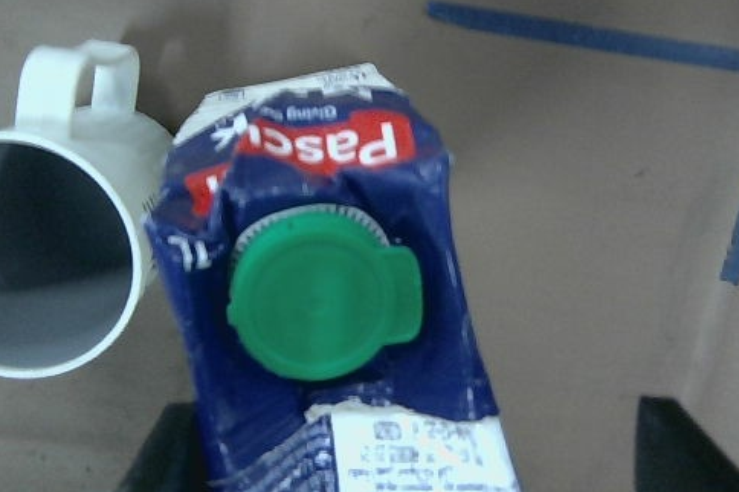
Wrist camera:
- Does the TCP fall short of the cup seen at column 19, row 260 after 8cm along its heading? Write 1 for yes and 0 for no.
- 1
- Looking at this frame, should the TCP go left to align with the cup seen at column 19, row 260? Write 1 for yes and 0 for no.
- 1
